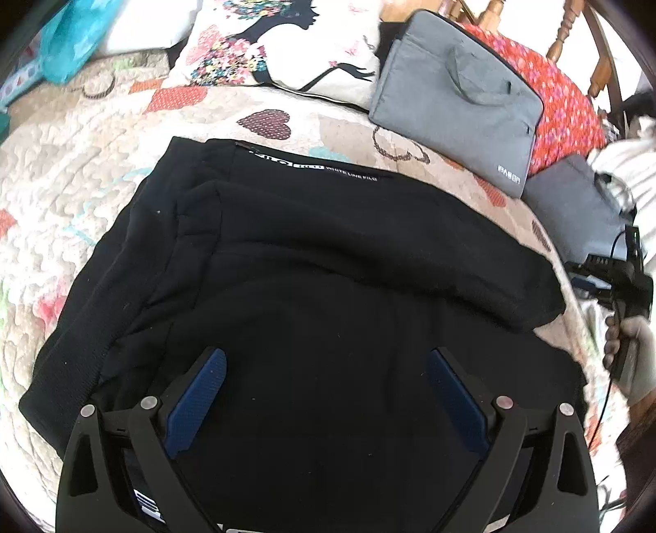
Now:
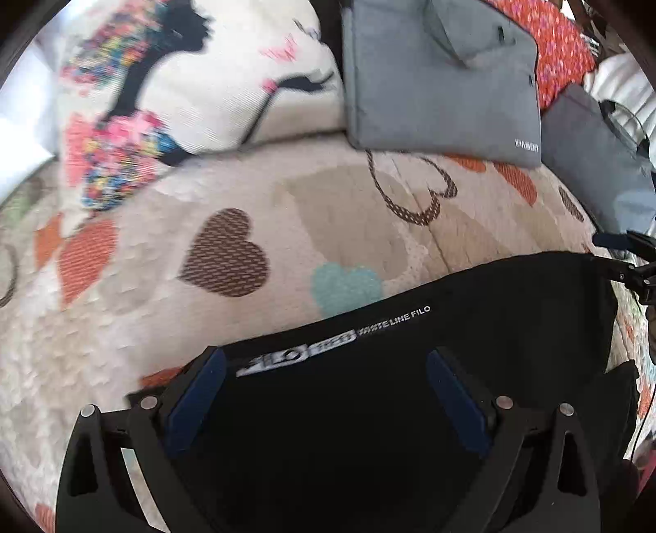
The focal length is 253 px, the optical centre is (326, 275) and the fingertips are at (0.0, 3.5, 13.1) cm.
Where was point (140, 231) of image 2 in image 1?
[220, 100]
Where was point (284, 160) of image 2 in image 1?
[323, 108]
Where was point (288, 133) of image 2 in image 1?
[332, 96]
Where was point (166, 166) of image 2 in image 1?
[253, 80]
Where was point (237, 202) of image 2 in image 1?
[286, 110]
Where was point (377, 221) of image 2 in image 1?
[363, 147]
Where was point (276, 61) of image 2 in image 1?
[343, 52]
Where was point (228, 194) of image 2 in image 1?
[283, 106]
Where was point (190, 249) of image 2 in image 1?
[248, 115]
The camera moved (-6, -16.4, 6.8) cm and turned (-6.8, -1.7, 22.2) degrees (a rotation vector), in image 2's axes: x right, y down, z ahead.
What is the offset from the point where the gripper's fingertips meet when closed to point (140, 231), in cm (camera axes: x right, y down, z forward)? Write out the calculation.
Same point in image 1: (220, 100)
Lens distortion: too large to triangulate
Depth ~ 18.1 cm
Right of the camera ~ -16.9 cm
Down from the camera ~ -4.0 cm
Offset = (right, down, depth) - fingertips = (-16.9, -4.0, 18.1) - (0.0, 3.5, 13.1) = (-16.9, -7.5, 5.0) cm
Between the fingers? no
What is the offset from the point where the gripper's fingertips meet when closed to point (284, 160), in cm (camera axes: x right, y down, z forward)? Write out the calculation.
Same point in image 1: (323, 108)
Lens distortion: too large to triangulate
Depth ~ 23.7 cm
Right of the camera ~ -4.3 cm
Down from the camera ~ -11.8 cm
Offset = (right, down, depth) - fingertips = (-4.3, -11.8, 23.7) - (0.0, 3.5, 13.1) = (-4.3, -15.3, 10.6) cm
Between the fingers? no
